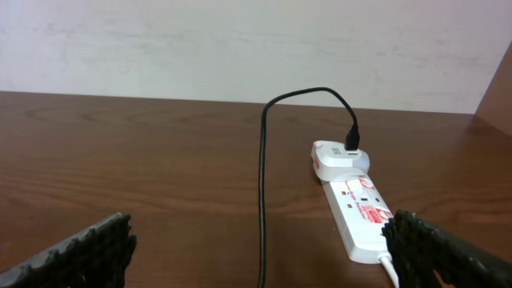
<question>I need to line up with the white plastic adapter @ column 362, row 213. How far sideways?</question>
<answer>0.124 metres to the right</answer>
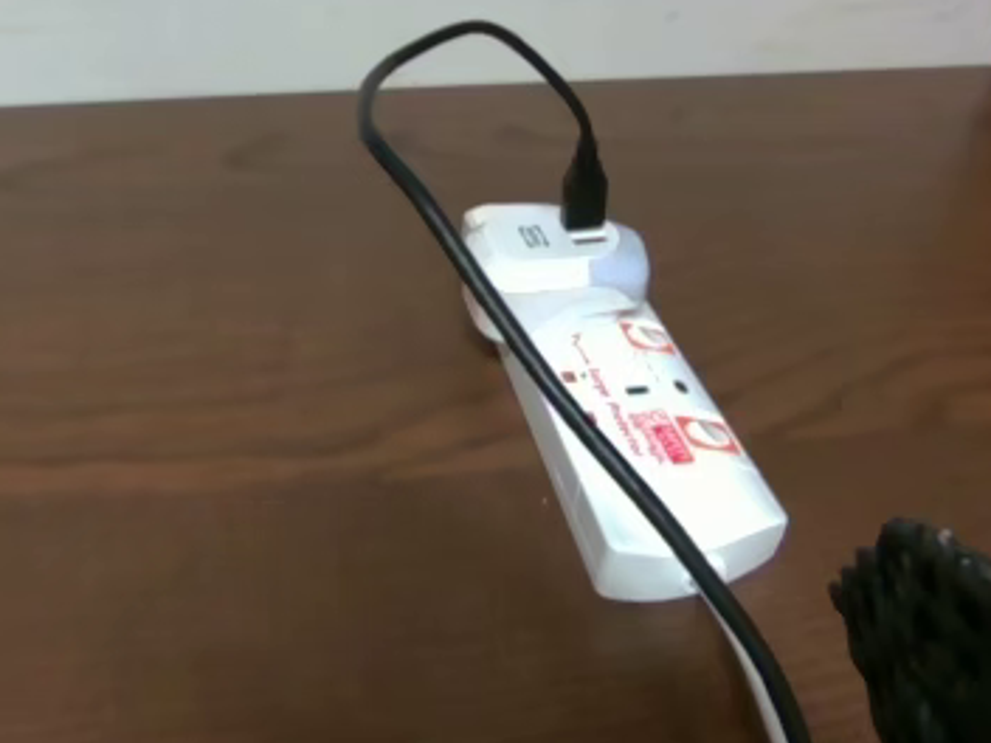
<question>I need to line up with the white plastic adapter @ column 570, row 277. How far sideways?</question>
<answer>0.069 metres to the right</answer>
